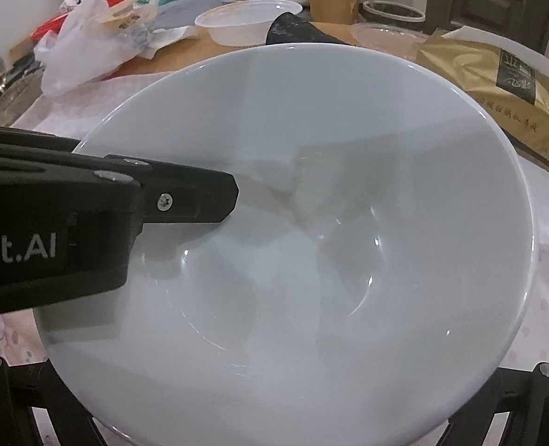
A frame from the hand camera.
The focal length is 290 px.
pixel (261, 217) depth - 117 mm.
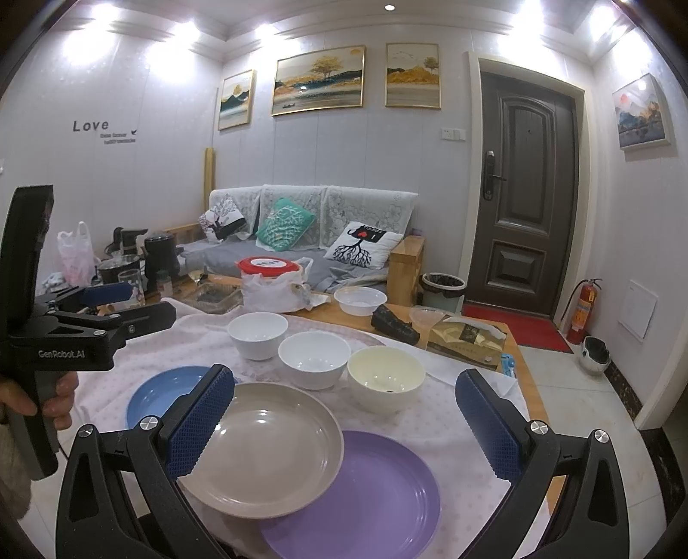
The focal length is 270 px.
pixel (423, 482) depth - 234 mm.
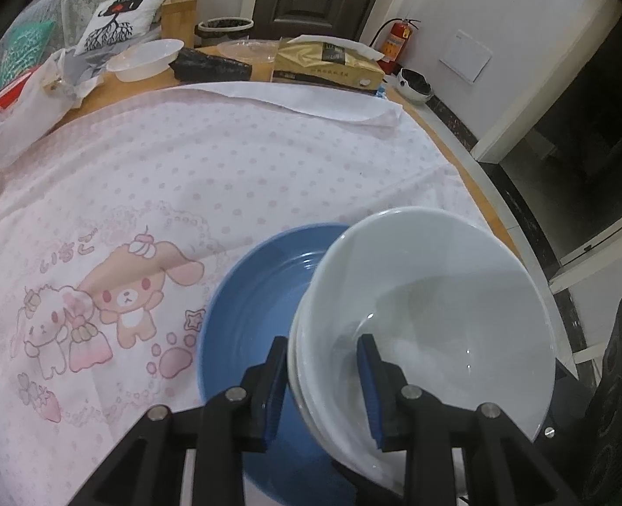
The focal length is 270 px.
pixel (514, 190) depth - 1303 mm.
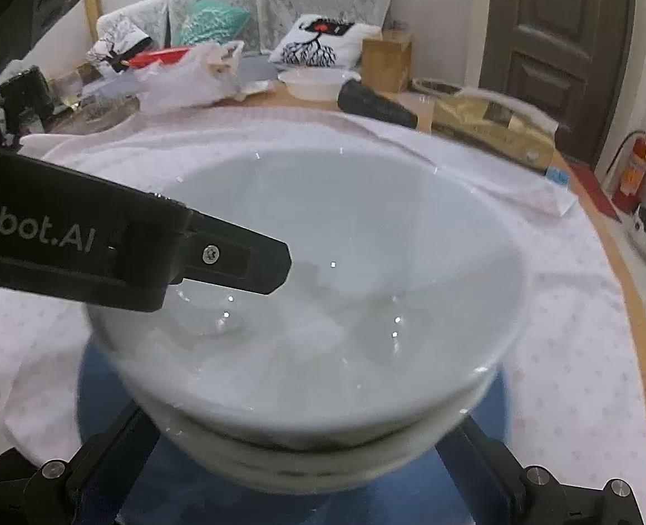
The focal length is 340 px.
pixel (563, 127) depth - 1582 mm.
